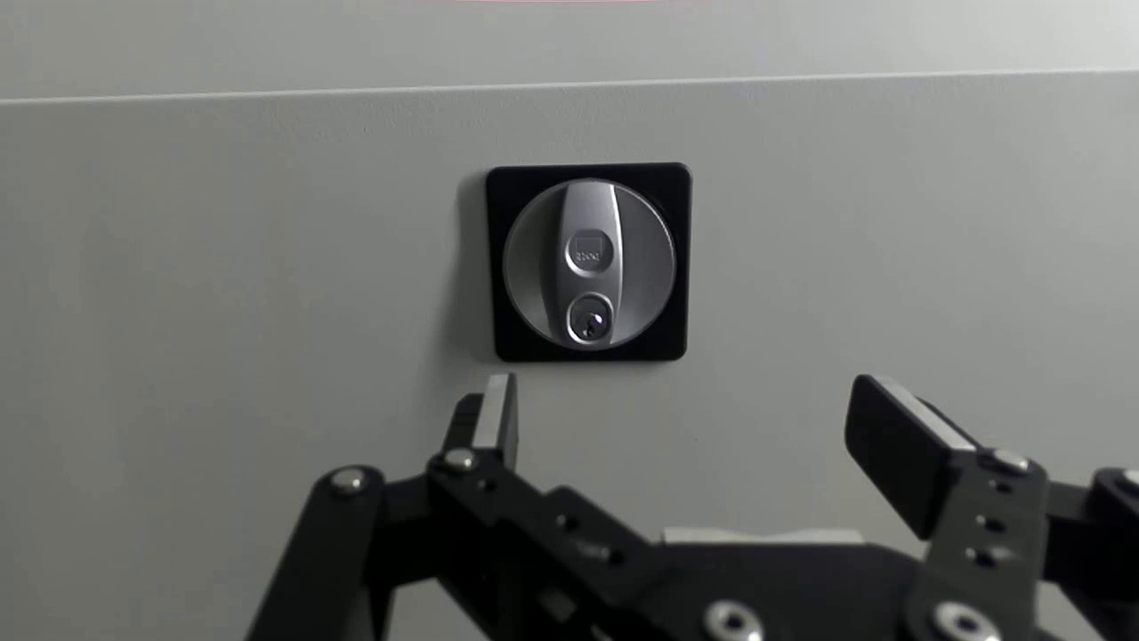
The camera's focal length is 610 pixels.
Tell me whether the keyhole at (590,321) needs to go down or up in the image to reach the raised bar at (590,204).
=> up
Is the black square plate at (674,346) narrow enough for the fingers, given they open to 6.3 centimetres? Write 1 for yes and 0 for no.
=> 0
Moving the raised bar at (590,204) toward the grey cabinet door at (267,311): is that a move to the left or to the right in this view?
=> left
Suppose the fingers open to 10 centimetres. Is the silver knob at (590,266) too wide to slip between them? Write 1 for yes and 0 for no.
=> 0
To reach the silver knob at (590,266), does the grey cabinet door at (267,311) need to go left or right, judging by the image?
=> right
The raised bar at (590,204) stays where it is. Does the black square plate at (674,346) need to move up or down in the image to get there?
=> up
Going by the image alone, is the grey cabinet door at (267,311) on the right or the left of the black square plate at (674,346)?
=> left
